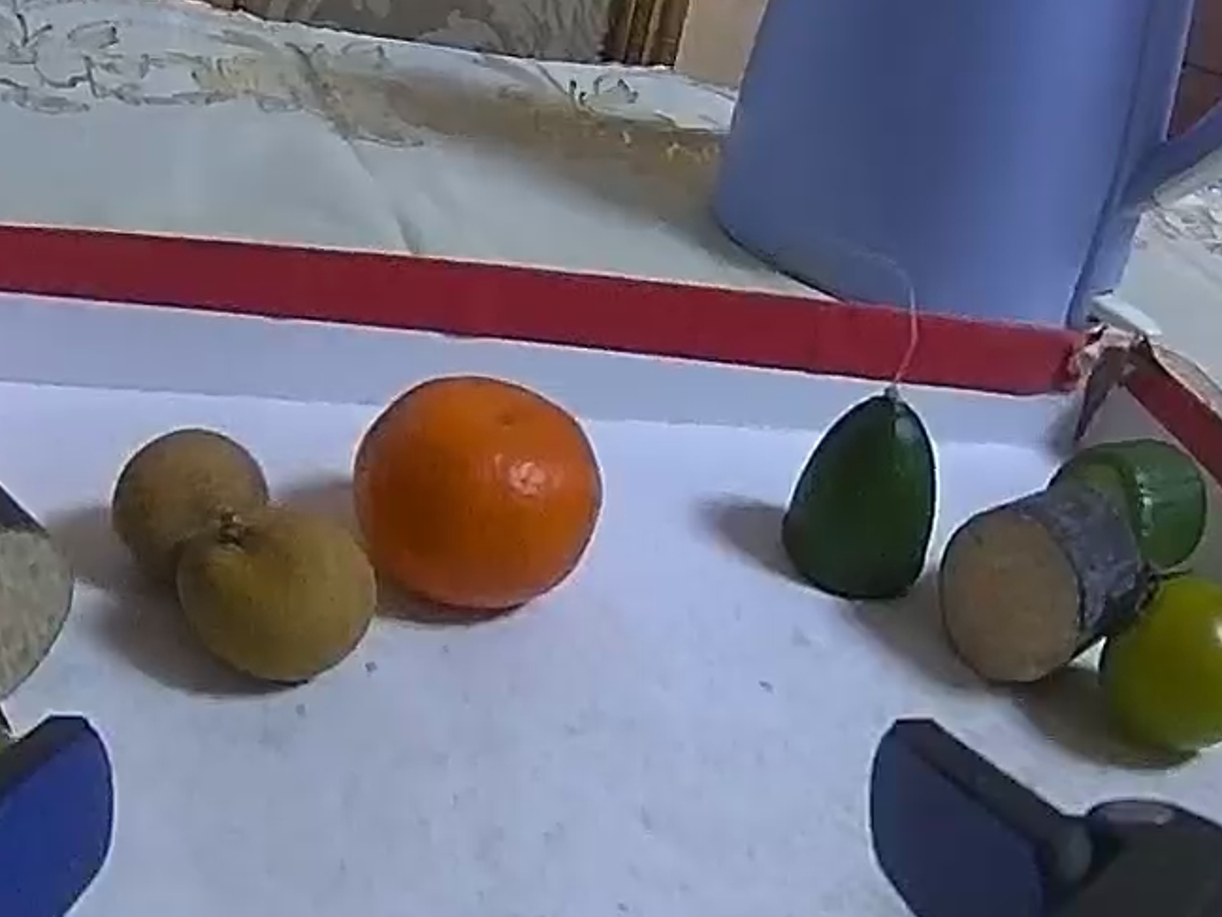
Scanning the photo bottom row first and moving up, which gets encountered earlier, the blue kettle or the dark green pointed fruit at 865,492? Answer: The dark green pointed fruit
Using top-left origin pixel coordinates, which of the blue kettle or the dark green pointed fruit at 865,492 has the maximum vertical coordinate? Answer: The dark green pointed fruit
